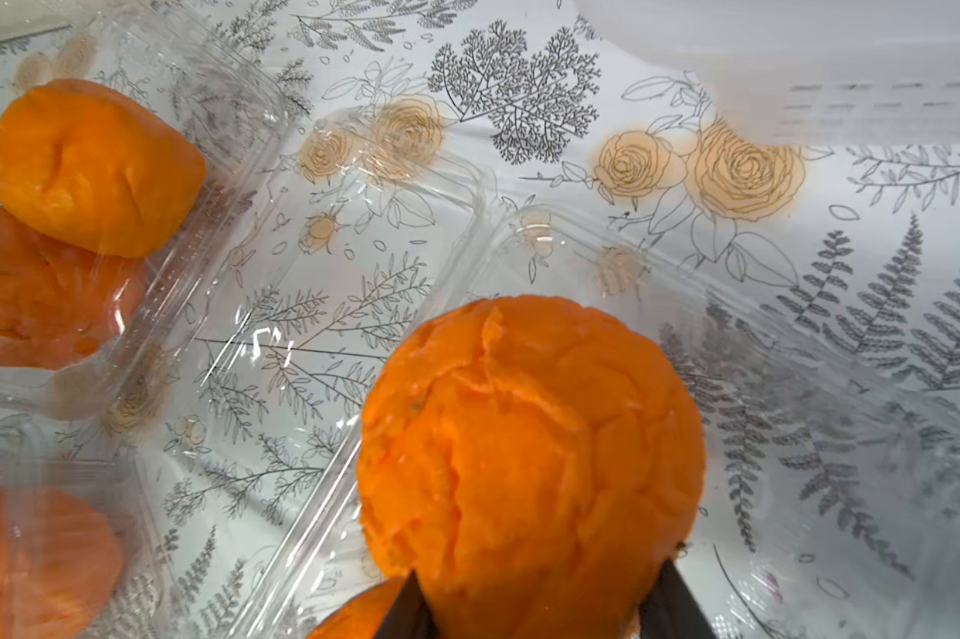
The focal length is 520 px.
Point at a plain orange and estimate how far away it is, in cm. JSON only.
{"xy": [530, 461], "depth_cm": 8.0}
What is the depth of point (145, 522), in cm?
23.2
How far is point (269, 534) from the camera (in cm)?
21.2
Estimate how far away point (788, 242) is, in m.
0.180
